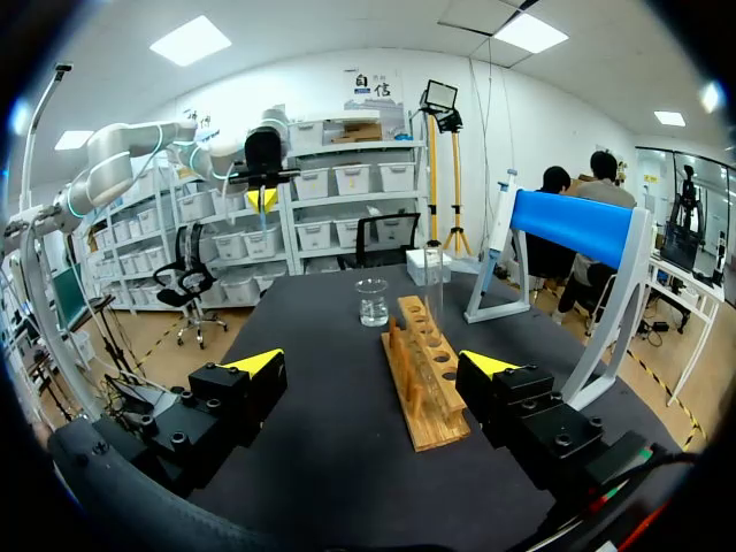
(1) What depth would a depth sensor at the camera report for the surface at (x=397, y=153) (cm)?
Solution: 214 cm
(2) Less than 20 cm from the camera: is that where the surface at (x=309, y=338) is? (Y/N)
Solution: N
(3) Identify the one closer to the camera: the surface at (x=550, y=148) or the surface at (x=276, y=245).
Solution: the surface at (x=276, y=245)
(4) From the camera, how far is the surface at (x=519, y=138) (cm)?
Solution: 221 cm
